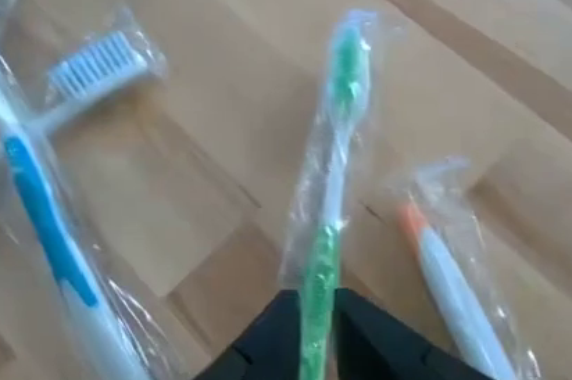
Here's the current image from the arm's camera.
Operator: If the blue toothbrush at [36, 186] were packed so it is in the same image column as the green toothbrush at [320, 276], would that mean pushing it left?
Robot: no
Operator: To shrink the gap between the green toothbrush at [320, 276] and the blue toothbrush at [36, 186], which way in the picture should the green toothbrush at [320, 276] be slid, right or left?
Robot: left
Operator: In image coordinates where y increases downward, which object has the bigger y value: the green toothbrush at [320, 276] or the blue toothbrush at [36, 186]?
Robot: the green toothbrush
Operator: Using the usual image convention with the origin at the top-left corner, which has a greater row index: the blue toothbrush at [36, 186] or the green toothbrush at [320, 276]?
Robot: the green toothbrush
